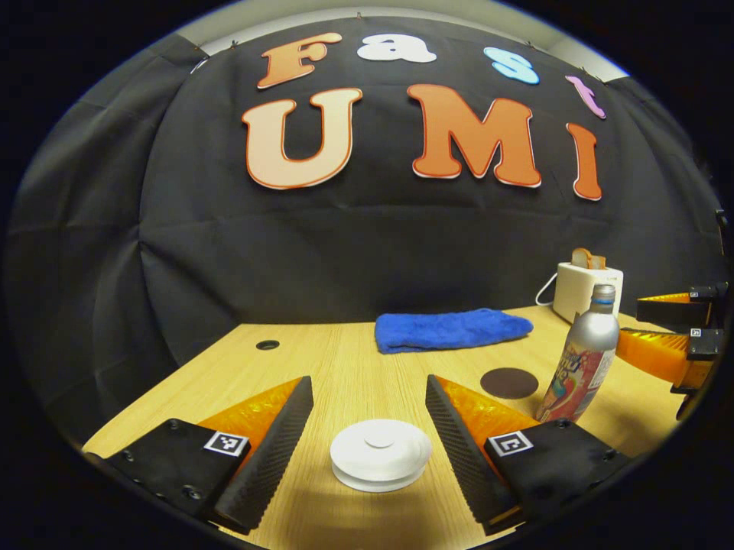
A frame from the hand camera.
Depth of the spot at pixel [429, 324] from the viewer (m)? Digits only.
0.554

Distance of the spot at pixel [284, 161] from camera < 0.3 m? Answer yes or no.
no

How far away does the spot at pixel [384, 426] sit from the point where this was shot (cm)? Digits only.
18.3

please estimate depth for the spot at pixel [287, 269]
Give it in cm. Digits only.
61.0

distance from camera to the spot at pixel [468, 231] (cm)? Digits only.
57.5

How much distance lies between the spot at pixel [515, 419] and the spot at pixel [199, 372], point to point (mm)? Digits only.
511

